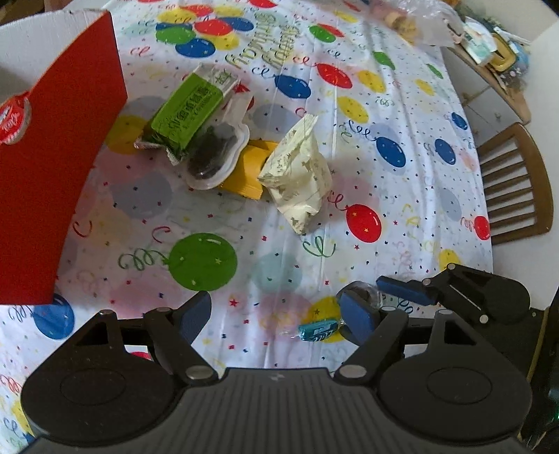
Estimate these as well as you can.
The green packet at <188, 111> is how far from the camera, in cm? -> About 19.6 centimetres
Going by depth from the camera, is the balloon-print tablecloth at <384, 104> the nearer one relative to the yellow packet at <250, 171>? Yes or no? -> No
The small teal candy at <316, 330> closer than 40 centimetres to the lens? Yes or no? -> Yes
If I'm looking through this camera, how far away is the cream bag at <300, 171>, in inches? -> About 6.8 inches
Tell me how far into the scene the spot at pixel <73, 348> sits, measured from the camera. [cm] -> About 5.5 centimetres
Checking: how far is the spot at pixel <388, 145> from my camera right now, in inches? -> About 11.0 inches
